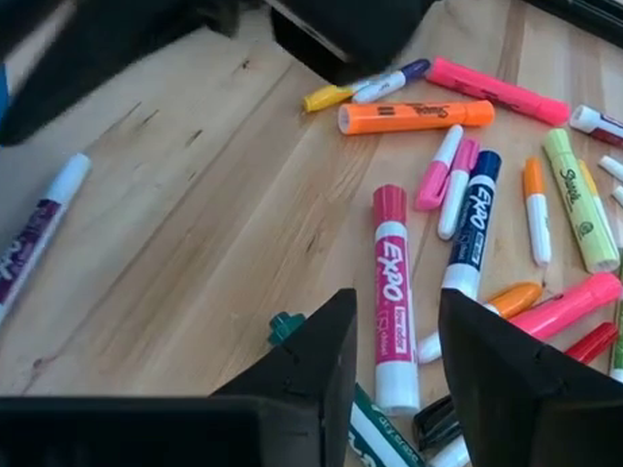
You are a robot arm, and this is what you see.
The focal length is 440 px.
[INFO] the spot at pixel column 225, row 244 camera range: 0.213 meters
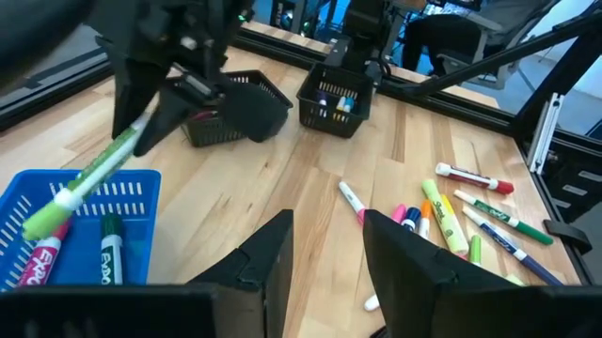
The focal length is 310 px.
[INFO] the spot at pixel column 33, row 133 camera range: 0.366 meters
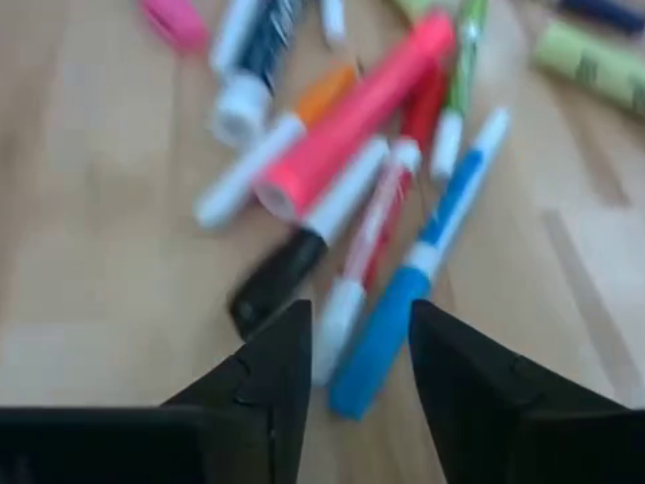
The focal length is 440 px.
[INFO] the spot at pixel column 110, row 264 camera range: 0.130 meters
